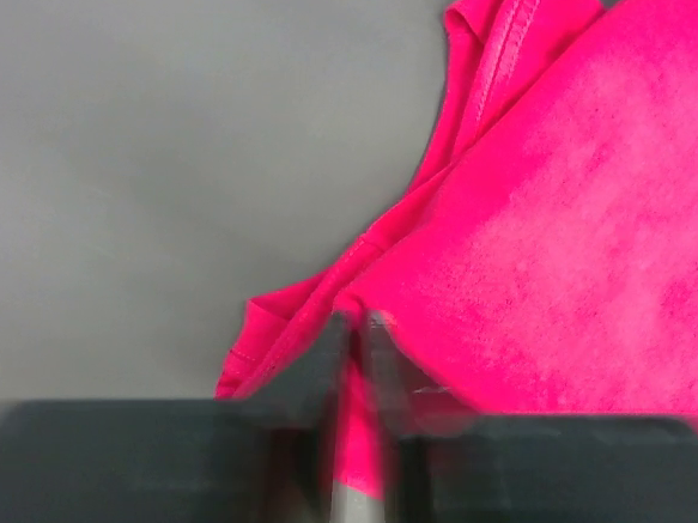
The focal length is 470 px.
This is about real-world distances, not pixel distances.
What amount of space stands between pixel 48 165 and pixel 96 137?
0.071ft

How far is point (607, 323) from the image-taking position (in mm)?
164

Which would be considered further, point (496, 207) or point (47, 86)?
point (47, 86)

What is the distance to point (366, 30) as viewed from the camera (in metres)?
0.191

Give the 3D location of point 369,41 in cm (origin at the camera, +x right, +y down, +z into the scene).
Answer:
(0.8, -9.0, 19.1)

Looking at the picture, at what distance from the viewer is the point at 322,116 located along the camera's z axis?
0.621 feet

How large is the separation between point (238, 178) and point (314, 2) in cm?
7.8

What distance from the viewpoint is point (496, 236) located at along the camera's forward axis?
15.4 cm

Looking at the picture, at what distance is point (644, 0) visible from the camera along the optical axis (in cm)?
17.5

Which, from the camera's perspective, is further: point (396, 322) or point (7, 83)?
point (7, 83)

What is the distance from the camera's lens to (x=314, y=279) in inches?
7.32

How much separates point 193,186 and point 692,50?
198 millimetres

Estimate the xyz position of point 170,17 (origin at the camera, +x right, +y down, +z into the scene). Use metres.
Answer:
(-0.071, -0.098, 0.186)

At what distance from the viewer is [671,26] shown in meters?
0.173

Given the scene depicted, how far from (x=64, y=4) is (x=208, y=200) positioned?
96 millimetres

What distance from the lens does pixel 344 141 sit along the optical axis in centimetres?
19.0

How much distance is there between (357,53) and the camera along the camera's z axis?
19.0 cm

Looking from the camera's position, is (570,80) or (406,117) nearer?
(570,80)

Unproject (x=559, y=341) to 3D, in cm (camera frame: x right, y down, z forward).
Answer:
(7.3, 2.8, 16.1)

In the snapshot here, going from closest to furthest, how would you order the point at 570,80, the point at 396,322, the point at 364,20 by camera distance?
the point at 396,322 → the point at 570,80 → the point at 364,20

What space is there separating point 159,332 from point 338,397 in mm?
126

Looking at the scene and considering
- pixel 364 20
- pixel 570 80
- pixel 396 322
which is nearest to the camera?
pixel 396 322

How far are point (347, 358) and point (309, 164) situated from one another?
102 millimetres
